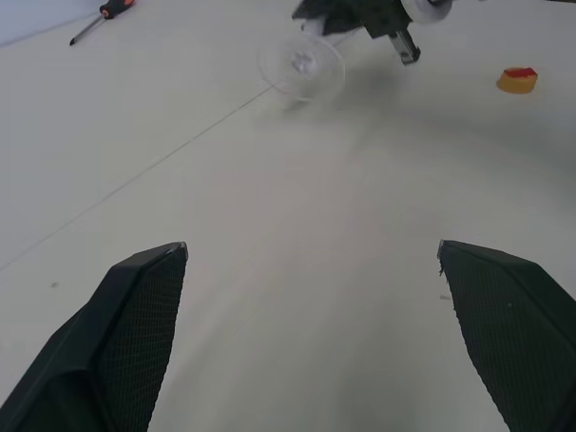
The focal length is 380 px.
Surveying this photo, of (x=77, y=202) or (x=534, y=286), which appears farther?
(x=77, y=202)

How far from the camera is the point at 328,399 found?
168 millimetres

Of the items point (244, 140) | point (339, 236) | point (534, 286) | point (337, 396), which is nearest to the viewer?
point (534, 286)

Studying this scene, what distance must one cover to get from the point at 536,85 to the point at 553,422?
0.38 m

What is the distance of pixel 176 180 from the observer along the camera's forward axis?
0.939 feet

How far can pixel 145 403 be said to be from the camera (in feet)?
0.23

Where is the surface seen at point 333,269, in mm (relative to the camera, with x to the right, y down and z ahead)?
(26, 31, 218)

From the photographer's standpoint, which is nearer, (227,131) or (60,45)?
(227,131)

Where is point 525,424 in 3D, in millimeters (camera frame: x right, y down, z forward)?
(43, 38, 68)

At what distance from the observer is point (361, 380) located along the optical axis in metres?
0.17

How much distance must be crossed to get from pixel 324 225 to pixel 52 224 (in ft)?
0.62

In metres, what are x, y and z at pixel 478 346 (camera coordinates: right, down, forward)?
(0.042, 0.029, 0.083)

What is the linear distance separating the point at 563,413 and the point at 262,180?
0.24 metres

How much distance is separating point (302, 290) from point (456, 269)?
12.3cm

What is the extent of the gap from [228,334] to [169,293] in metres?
0.11

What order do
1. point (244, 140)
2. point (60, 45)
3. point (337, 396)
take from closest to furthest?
point (337, 396) → point (244, 140) → point (60, 45)

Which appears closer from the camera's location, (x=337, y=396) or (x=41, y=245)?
(x=337, y=396)

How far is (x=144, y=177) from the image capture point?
29.1 centimetres

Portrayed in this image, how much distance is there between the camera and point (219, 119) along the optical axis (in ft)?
1.14

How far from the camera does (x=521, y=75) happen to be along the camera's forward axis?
0.34m

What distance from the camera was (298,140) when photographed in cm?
31.4

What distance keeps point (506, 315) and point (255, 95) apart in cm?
33.7

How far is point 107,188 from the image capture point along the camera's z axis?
11.15 inches
